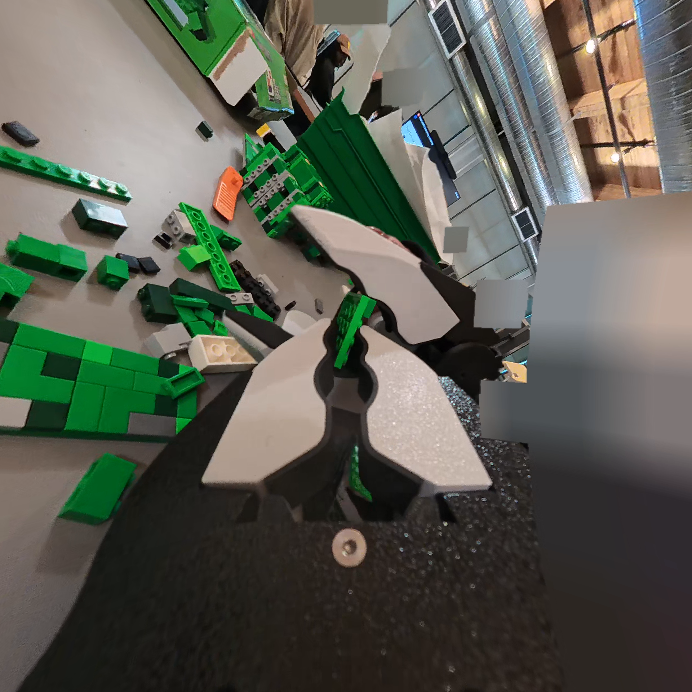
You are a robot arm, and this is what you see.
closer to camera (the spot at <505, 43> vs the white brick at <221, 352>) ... The white brick at <221, 352>.
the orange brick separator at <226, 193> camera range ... 24.1 centimetres.
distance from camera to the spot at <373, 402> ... 8.4 centimetres.
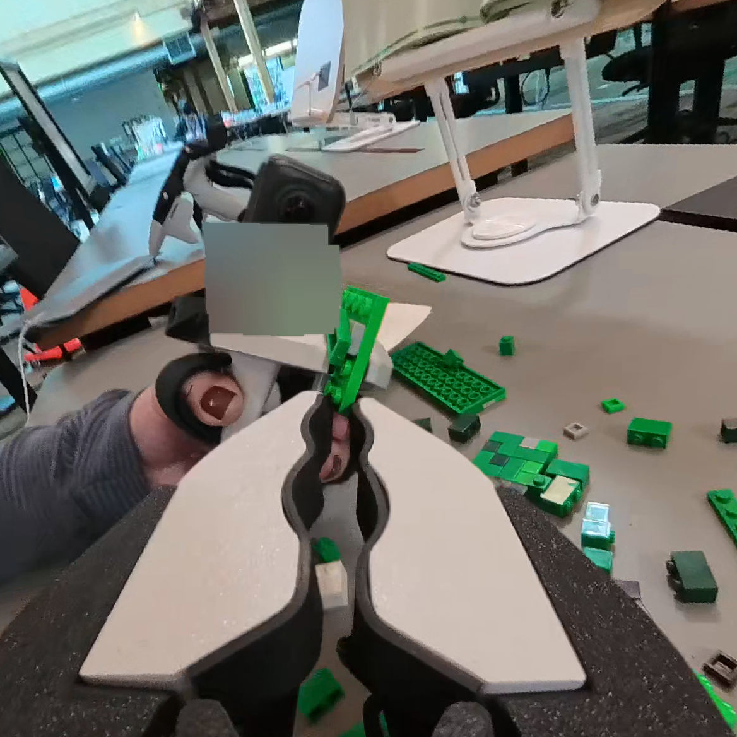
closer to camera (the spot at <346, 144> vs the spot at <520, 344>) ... The spot at <520, 344>.
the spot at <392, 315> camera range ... 43.2 centimetres.
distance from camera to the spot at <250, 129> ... 406.1 centimetres.
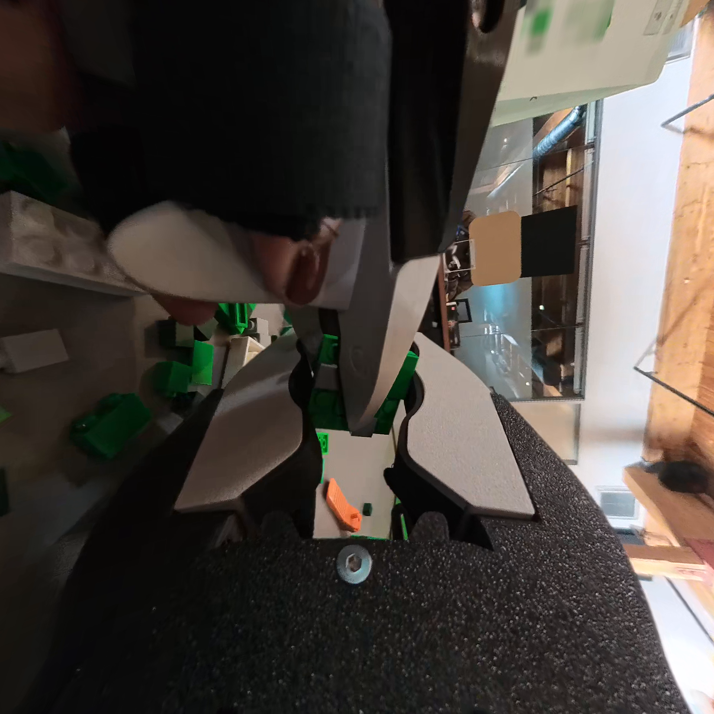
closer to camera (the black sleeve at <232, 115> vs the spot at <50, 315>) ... The black sleeve at <232, 115>.
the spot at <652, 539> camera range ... 388.2 centimetres.
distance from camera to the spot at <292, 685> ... 3.8 centimetres.
